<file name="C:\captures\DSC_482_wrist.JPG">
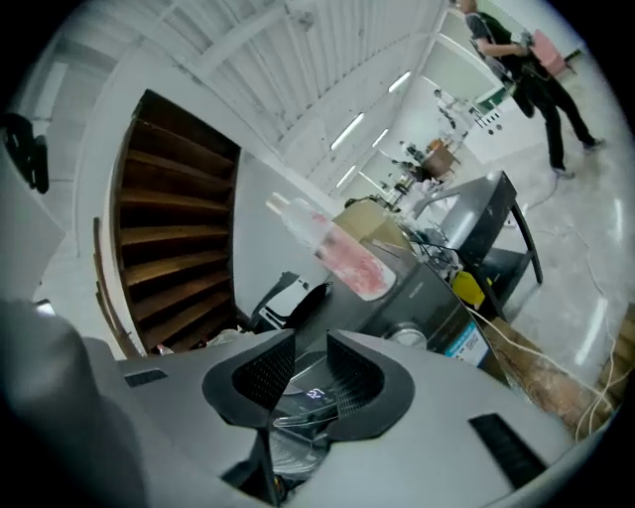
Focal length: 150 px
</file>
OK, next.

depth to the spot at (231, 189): 5 feet
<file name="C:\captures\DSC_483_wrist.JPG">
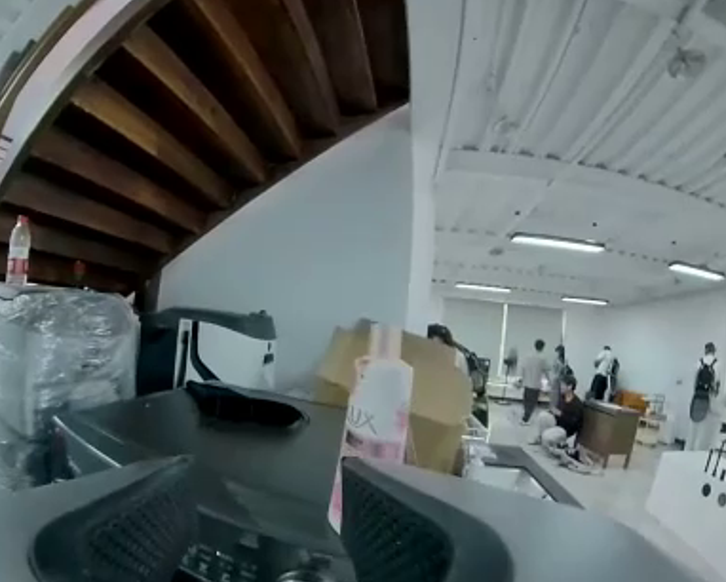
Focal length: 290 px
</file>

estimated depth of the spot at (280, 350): 6 feet
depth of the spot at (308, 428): 2 feet
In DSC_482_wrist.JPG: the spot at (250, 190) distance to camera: 5 feet
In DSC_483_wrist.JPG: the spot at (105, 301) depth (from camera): 2 feet
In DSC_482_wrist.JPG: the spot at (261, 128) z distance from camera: 5 feet
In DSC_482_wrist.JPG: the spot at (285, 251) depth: 6 feet
